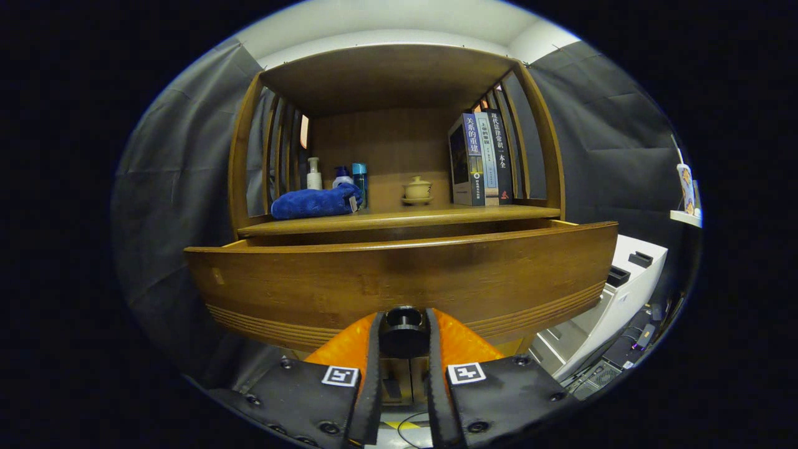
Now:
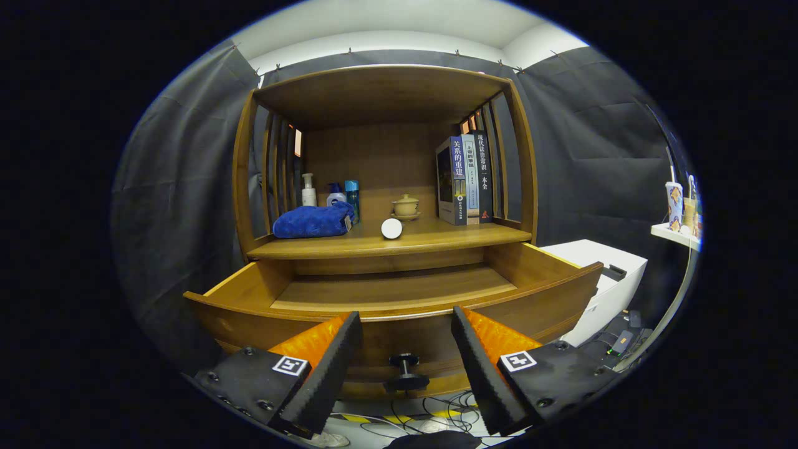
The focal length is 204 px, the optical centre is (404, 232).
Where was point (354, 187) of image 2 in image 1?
[362, 170]
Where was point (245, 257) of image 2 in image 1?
[236, 234]
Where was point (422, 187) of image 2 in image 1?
[434, 172]
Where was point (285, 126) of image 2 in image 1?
[291, 110]
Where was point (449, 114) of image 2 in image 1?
[459, 97]
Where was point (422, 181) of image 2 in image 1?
[434, 166]
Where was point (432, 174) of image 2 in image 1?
[445, 159]
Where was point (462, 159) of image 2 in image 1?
[477, 135]
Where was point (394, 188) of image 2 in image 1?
[404, 173]
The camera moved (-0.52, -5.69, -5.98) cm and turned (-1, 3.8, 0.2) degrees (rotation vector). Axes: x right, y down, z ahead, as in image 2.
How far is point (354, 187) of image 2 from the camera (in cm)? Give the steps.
In image 1: (362, 170)
Lens distortion: too large to triangulate
Depth: about 62.5 cm
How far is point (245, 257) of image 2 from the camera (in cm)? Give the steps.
In image 1: (236, 234)
Lens distortion: too large to triangulate
Depth: about 32.5 cm
